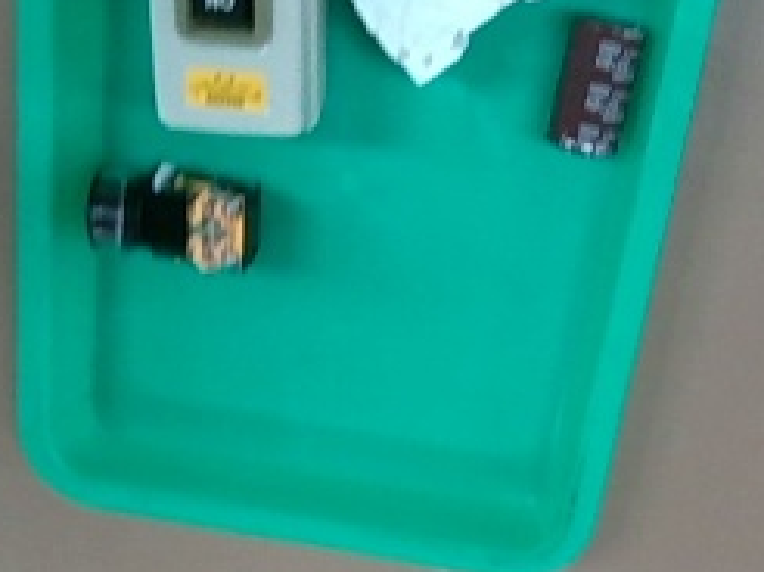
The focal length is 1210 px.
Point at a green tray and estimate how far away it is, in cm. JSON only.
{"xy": [399, 390], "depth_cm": 55.4}
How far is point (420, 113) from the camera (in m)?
0.499
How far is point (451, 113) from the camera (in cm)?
49.9
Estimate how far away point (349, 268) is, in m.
0.530
